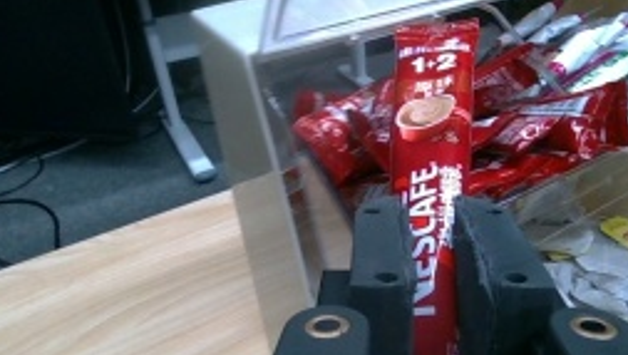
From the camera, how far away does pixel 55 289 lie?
18.61 inches

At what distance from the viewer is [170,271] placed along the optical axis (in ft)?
1.57

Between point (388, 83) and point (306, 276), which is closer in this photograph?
point (388, 83)

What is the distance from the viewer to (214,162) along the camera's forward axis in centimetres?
180.8

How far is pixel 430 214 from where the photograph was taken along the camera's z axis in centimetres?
10.1

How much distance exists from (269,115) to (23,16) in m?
1.62

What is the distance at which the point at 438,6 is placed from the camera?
0.24 meters

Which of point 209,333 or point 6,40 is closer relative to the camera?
point 209,333

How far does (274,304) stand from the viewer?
1.069 feet

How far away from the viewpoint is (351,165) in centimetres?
20.1

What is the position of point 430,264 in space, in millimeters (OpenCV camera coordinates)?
(21, 16, 95)

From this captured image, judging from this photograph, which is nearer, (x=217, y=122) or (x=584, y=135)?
(x=584, y=135)

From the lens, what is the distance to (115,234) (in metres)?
0.53

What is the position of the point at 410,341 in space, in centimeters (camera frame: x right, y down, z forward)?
(1.4, 2.4, 7.7)

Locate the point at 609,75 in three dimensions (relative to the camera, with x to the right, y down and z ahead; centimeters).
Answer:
(14.8, -5.1, 25.8)

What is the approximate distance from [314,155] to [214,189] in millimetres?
1512

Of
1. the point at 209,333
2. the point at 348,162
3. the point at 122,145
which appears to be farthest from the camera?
the point at 122,145

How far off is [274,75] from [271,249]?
102 mm

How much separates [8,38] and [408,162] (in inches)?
70.83

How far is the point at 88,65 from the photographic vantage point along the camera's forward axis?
1.63 metres

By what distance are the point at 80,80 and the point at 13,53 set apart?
0.640 feet

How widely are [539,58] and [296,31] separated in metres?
0.11

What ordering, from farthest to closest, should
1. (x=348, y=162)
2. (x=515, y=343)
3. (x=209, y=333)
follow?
(x=209, y=333)
(x=348, y=162)
(x=515, y=343)
